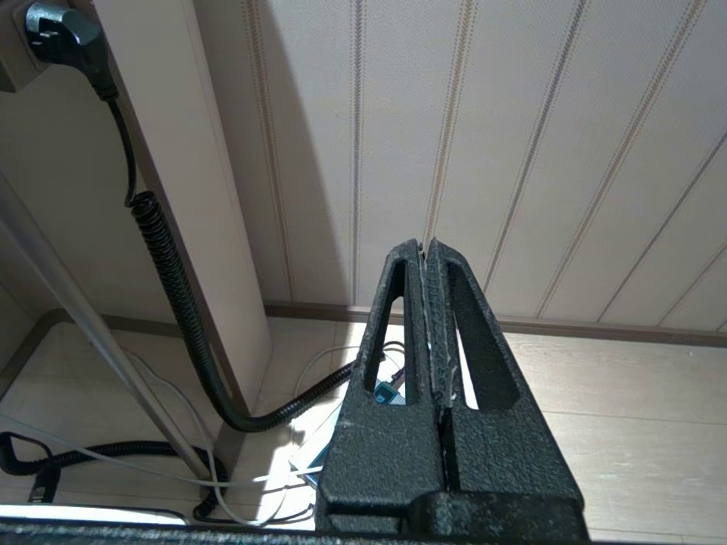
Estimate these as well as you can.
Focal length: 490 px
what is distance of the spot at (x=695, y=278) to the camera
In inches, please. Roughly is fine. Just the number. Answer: 36
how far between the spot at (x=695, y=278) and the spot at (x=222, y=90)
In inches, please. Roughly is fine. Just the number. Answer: 35
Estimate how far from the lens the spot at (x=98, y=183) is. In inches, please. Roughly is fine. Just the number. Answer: 30
